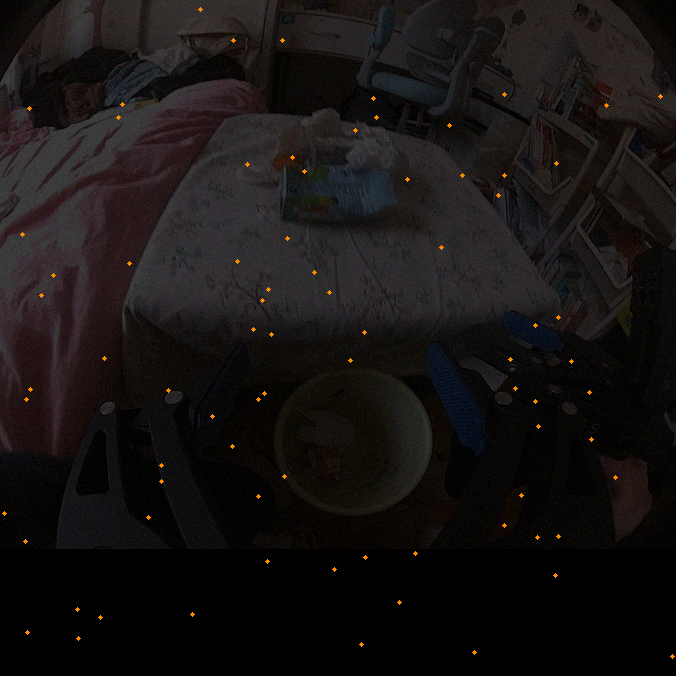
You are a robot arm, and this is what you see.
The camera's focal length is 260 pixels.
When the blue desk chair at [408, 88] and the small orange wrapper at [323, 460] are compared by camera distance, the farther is the blue desk chair.
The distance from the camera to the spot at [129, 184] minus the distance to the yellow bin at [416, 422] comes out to -9.6 centimetres.
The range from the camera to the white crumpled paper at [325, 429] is 46.2 centimetres.
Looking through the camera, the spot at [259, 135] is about 41.5 centimetres away.
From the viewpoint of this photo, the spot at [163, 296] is 18.1 centimetres away.
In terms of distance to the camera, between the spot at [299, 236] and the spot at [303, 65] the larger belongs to the spot at [303, 65].
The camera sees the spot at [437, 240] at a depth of 29.9 centimetres.
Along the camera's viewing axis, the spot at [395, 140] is 51.3 centimetres out.
